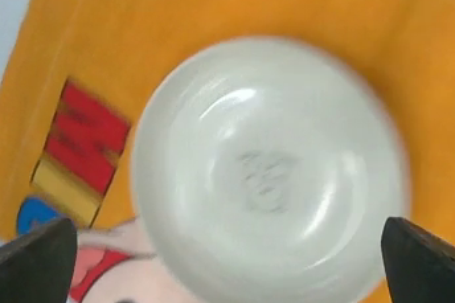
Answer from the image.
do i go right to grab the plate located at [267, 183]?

Yes

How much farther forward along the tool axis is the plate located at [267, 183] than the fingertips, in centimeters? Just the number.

14.0

